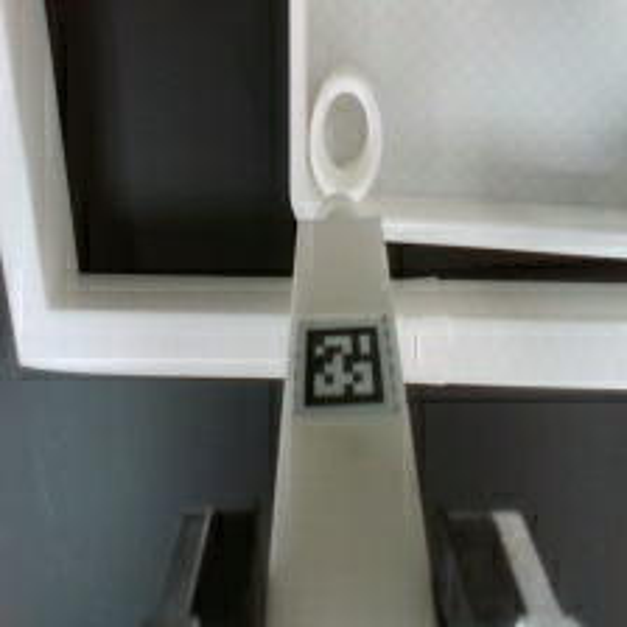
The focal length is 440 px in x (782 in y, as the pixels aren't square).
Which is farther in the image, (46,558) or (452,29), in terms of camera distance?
(46,558)

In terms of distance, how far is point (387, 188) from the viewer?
226 mm

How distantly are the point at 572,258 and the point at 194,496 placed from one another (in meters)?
0.23

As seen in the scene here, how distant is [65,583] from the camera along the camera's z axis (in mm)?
304

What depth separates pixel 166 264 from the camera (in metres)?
0.25

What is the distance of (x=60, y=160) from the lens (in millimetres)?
233

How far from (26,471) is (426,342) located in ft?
0.84

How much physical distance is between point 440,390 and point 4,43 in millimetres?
239

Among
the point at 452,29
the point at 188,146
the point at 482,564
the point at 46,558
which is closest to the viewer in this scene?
the point at 482,564

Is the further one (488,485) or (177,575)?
(488,485)

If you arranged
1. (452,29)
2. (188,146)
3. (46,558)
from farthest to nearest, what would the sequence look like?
(46,558) → (188,146) → (452,29)

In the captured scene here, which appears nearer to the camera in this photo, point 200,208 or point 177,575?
point 177,575

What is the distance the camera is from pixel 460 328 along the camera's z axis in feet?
0.71

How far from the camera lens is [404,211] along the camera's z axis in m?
0.21

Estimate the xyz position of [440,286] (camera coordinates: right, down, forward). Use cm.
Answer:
(6.5, -0.6, 23.4)

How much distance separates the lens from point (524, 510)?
0.892 feet

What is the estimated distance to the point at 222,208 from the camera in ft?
0.78

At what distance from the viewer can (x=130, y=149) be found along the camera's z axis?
0.23 metres

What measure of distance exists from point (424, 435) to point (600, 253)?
106 millimetres

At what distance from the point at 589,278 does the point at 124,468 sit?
0.908 ft

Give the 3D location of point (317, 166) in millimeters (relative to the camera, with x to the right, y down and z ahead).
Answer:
(0, -36, 201)

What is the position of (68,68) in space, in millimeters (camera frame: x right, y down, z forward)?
(-127, -69, 226)

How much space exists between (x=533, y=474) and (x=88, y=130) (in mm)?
274
